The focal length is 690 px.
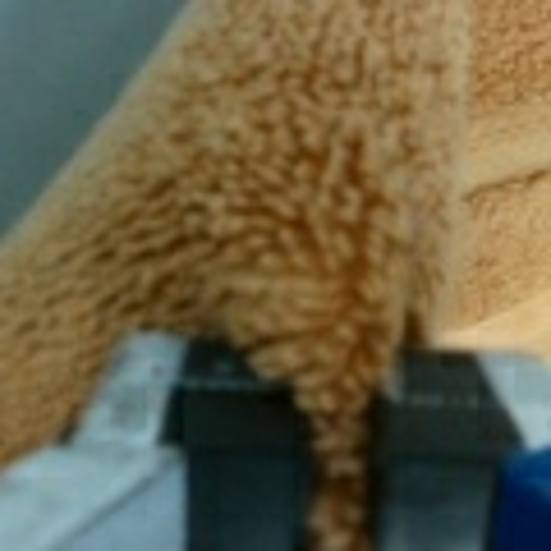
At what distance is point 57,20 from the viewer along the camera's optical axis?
147 millimetres

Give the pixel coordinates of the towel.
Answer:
(286, 208)

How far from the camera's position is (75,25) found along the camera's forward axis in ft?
0.485

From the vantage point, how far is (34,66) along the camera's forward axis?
0.148 m

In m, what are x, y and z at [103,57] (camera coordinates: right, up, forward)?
(-0.042, 0.051, 0.150)

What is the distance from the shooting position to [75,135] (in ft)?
0.499

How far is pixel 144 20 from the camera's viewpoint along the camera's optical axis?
5.90 inches

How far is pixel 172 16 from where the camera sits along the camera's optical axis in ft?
0.498

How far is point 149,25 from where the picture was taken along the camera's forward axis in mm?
150

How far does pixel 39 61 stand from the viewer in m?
0.148
